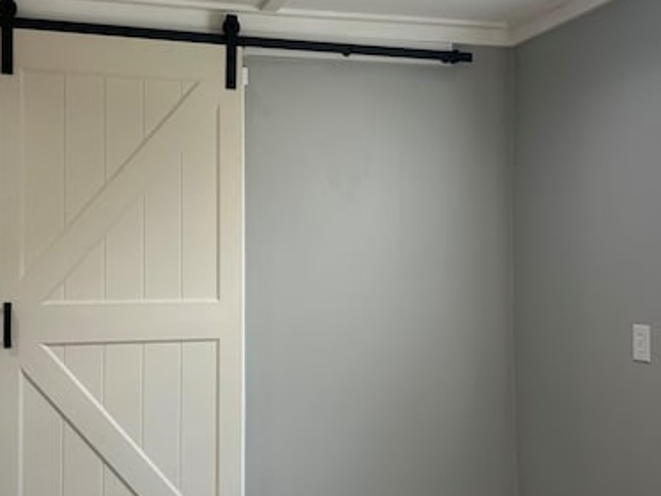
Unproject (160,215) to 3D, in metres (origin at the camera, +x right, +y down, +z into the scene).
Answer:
(-0.68, -0.13, 3.17)

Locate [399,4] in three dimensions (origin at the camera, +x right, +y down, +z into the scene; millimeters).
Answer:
(282, -1005, 3338)

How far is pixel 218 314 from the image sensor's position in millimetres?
3237

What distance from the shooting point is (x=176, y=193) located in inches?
125

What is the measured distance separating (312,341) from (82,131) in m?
1.28

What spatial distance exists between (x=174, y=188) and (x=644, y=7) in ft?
6.15

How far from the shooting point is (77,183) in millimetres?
3058

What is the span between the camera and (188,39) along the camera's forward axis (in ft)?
10.6

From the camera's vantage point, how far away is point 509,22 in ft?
12.0

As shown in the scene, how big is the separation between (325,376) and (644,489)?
4.21 feet

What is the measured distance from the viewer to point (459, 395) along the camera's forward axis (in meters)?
3.63

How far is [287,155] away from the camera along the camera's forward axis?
3.40 metres

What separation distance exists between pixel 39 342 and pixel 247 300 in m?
0.84

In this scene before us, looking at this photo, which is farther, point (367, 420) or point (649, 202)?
point (367, 420)

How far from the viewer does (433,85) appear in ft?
11.9

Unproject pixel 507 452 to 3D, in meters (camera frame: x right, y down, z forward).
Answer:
(0.80, 0.93, 3.71)

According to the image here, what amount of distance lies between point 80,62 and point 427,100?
4.97 feet

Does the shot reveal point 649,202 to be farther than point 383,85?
No

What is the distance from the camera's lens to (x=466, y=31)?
3672 mm

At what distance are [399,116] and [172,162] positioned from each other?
1044 mm

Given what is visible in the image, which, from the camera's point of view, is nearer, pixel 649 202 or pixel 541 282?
pixel 649 202
